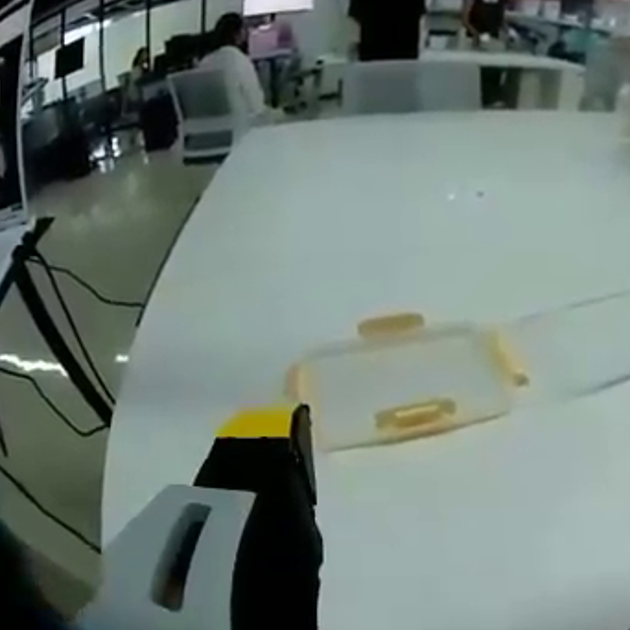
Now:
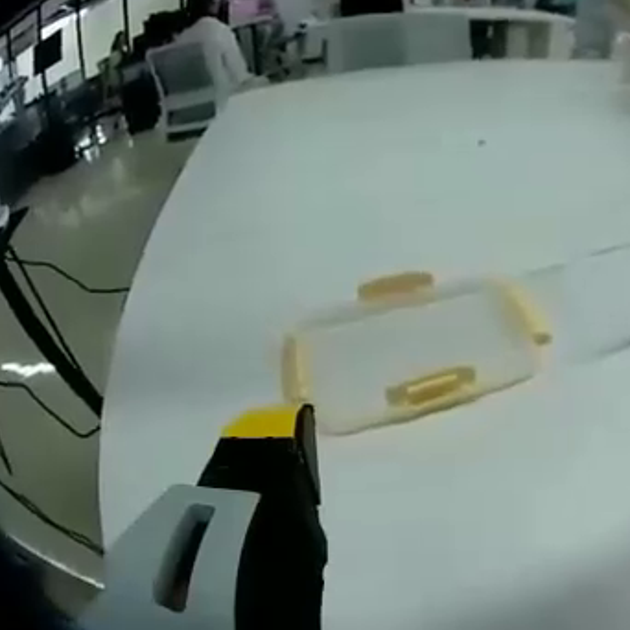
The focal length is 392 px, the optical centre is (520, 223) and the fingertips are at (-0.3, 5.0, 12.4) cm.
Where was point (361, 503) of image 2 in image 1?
[351, 519]
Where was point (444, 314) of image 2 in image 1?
[433, 352]
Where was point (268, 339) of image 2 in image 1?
[272, 367]
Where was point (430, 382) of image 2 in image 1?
[415, 410]
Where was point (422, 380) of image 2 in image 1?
[409, 407]
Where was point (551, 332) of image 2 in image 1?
[529, 375]
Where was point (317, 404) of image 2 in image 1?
[314, 413]
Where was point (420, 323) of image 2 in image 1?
[411, 359]
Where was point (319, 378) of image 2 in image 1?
[318, 400]
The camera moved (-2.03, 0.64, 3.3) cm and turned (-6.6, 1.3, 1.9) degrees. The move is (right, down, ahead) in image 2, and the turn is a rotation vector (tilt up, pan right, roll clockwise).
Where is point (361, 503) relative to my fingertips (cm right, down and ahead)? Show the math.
In image 1: (351, 519)
Lens distortion: too large to triangulate
Depth by eye ≈ 17.4 cm
Right of the camera ≈ -9.4 cm
Down from the camera ≈ 16.6 cm
From the fingertips = (right, down, depth) - fingertips = (-9.4, 16.6, 17.4) - (-0.3, 5.0, 12.4) = (-9.1, 11.6, 5.0) cm
Would closing now pinch that exact spot? no
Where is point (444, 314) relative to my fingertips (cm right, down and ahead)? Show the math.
In image 1: (433, 352)
Lens distortion: too large to triangulate
Depth by eye ≈ 31.1 cm
Right of the camera ≈ -6.2 cm
Down from the camera ≈ 7.4 cm
From the fingertips = (right, down, depth) - fingertips = (-6.2, 7.4, 31.1) - (-0.3, 5.0, 12.4) = (-5.9, 2.4, 18.7) cm
Would closing now pinch that exact spot? no
